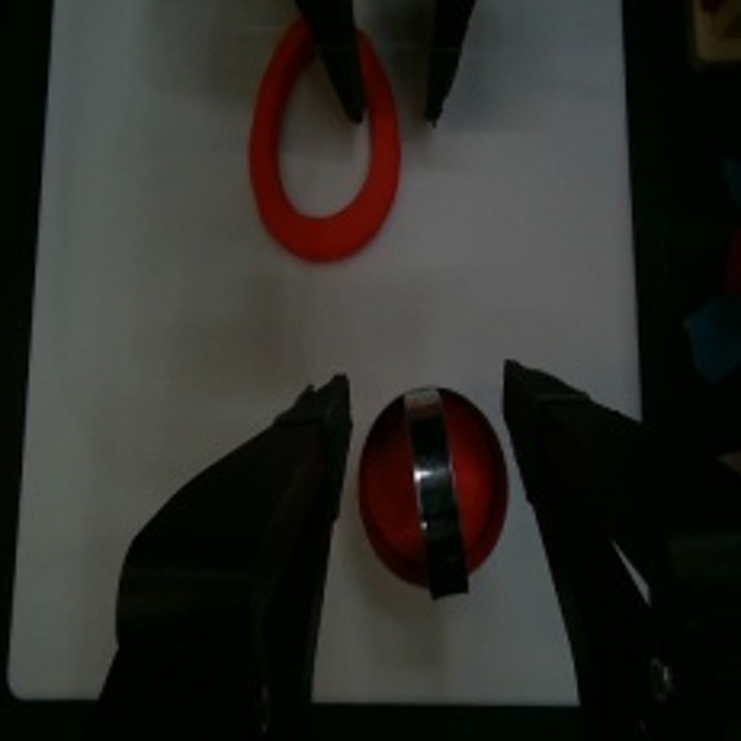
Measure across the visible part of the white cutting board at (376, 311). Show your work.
Physical size: about 25.5 cm
Edges: (38, 307), (634, 315)
Size in the image = sqrt((634 - 38)^2 + (315 - 307)^2) = 596 px
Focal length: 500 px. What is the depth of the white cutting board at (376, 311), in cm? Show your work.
Distance from the camera = focal length * physical size / size in the image = 500 * 25.5 / 596 = 21.4 cm
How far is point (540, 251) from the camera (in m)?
0.210
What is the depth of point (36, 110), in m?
0.226
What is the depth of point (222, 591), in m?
0.070
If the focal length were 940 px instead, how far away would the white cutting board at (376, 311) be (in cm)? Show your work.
Distance from the camera = focal length * physical size / size in the image = 940 * 25.5 / 596 = 40.2 cm
